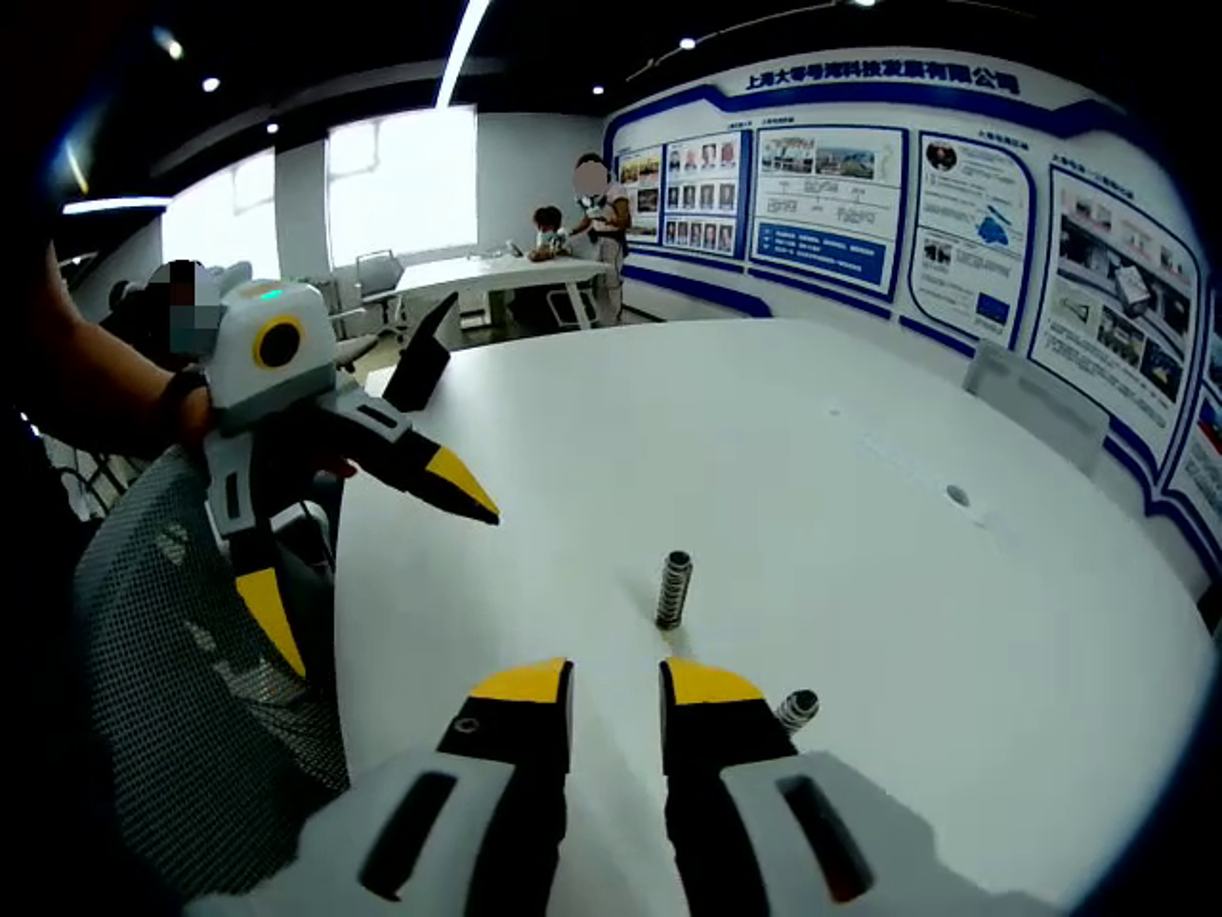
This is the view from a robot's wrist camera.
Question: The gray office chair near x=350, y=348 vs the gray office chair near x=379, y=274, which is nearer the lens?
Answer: the gray office chair near x=350, y=348

